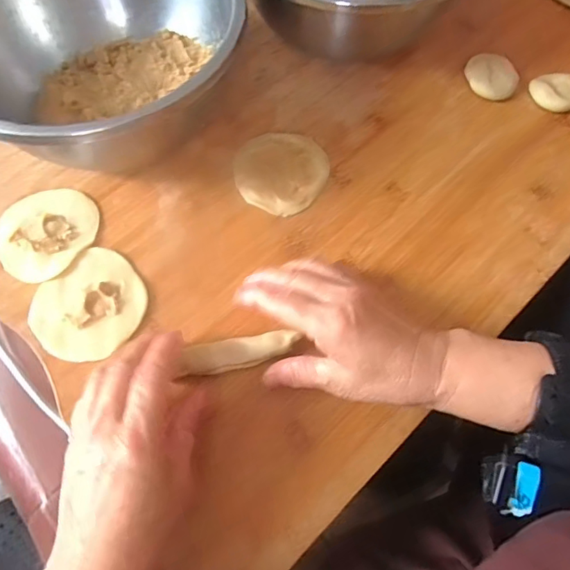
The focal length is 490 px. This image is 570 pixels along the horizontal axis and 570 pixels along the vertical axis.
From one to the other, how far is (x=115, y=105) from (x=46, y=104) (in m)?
0.055

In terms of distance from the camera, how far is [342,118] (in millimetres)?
430

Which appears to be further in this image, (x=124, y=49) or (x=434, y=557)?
(x=124, y=49)

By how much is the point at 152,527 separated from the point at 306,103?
34.7 centimetres

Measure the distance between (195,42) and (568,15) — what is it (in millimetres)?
383

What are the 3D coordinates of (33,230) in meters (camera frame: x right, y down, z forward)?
(-0.192, -0.044, 0.392)

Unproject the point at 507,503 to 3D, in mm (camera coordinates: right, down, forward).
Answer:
(130, 126, 282)

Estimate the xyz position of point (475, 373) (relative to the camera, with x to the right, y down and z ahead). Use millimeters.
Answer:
(113, 52, 283)

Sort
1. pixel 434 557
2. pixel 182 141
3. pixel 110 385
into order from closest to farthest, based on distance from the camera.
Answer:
pixel 110 385 < pixel 434 557 < pixel 182 141

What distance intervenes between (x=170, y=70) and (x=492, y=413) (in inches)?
15.22

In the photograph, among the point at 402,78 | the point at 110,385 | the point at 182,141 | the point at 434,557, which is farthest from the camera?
the point at 402,78

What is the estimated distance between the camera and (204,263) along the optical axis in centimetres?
38.8

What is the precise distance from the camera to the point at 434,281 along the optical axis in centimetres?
37.4

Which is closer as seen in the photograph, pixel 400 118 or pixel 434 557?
pixel 434 557

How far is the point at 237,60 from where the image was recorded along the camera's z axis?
441mm

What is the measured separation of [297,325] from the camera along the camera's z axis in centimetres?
31.2

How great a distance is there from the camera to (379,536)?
385 mm

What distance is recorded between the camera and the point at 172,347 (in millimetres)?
319

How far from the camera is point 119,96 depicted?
0.425 m

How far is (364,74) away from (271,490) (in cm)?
36.8

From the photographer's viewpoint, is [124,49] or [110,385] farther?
[124,49]

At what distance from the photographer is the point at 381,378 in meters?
0.296

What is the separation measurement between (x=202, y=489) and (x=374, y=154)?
0.292m
